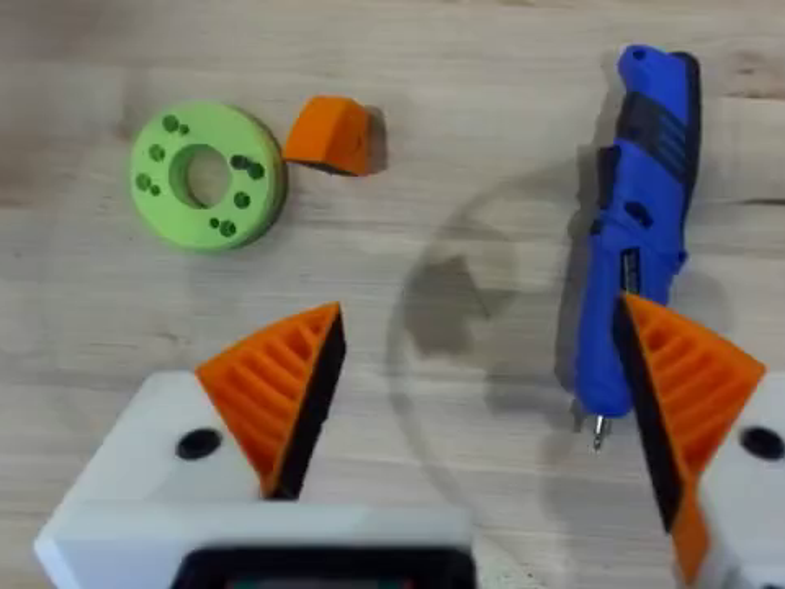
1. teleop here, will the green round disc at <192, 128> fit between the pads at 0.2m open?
yes
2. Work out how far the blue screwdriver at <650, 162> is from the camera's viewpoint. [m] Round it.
~0.32m
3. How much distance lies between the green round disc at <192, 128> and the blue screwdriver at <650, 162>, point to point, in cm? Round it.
~26cm
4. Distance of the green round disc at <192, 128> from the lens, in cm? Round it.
~35cm
